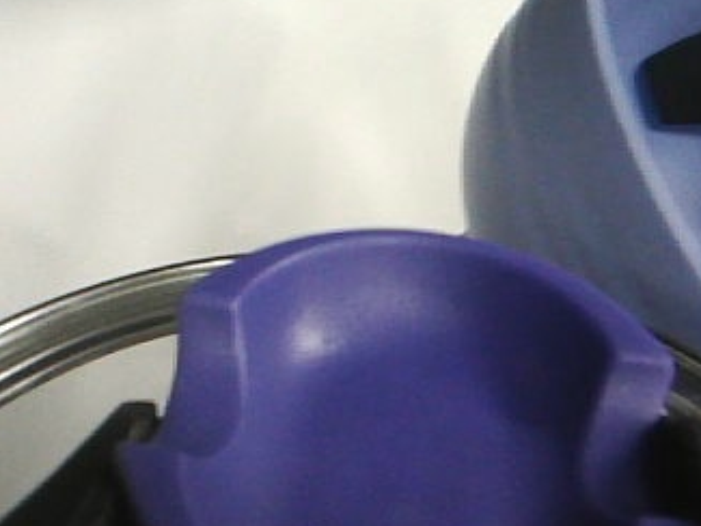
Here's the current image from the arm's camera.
Question: what's the real distance the dark-blue lid handle seen at column 410, row 486 to the point at column 208, row 29
[A] 0.688 meters
[B] 0.325 meters
[C] 1.456 meters
Answer: [B] 0.325 meters

Question: what's the real distance the point at column 234, row 175 to the point at column 639, row 462
[A] 0.125 meters
[B] 0.213 meters
[C] 0.622 meters
[D] 0.364 meters
Answer: [D] 0.364 meters

Question: what's the real distance the point at column 361, row 374 to the point at column 561, row 438
Answer: 0.024 meters.

Question: what's the real distance the point at column 117, row 3 to the point at column 428, row 35
[A] 0.113 meters
[B] 0.486 meters
[C] 0.235 meters
Answer: [C] 0.235 meters

Question: how far away is the dark-blue lid handle seen at column 410, row 486 from the camera in this shot
[A] 0.116 meters
[B] 0.209 meters
Answer: [A] 0.116 meters

Question: the camera and the point at column 639, row 462 less than 0.05 meters apart?
[A] No
[B] Yes
Answer: [A] No

Question: Does the camera see the point at column 117, row 3 at a greater distance than the point at column 428, row 35?
[A] Yes
[B] No
Answer: [B] No

